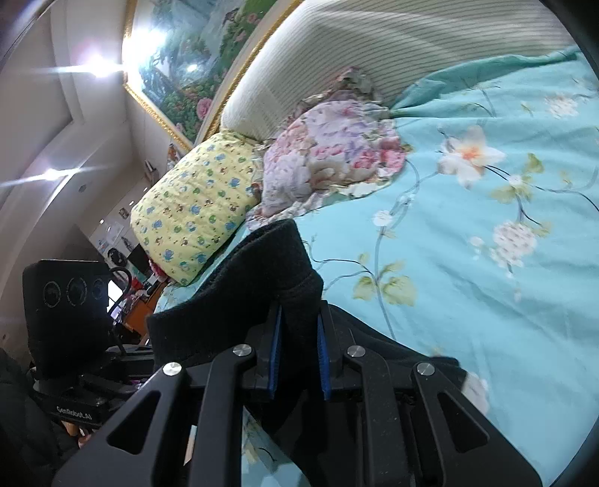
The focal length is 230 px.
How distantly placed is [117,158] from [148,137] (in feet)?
2.72

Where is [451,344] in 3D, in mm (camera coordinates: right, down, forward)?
(111, 69, 128)

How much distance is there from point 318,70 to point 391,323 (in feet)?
1.70

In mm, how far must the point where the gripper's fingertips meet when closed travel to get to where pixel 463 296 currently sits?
133

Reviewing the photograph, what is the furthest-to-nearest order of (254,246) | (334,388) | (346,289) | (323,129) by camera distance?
(323,129), (346,289), (254,246), (334,388)

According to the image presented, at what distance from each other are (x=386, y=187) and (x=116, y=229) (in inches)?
127.58

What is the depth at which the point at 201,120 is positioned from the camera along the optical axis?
112.9 centimetres

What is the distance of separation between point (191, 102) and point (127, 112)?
1.24 m

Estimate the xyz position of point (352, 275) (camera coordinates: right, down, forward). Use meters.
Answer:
(0.067, 0.034, 0.273)

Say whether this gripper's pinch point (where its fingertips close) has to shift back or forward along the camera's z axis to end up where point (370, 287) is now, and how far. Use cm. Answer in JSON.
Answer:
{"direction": "forward", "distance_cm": 10.8}

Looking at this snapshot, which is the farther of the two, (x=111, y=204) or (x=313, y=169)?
(x=111, y=204)

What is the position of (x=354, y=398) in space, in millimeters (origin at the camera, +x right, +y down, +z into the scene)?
(20, 51, 65)

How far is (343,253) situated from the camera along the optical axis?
318 millimetres

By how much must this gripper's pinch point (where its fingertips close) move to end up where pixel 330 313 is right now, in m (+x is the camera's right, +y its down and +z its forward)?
(0.016, -0.004, -0.019)

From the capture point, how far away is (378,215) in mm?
315

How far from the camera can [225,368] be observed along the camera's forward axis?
70mm

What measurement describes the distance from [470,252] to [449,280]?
0.03 meters

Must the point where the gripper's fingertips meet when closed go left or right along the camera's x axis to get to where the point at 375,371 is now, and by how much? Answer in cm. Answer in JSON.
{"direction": "right", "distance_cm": 2.6}

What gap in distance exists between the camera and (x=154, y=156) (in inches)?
76.16

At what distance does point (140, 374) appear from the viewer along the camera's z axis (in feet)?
0.43

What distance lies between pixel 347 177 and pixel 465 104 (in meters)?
0.27

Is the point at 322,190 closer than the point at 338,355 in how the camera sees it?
No

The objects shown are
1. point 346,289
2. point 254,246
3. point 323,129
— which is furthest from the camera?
point 323,129

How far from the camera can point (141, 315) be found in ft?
7.18

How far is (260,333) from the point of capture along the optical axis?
0.10 metres

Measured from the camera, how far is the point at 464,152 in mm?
234

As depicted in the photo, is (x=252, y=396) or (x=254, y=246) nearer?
(x=252, y=396)
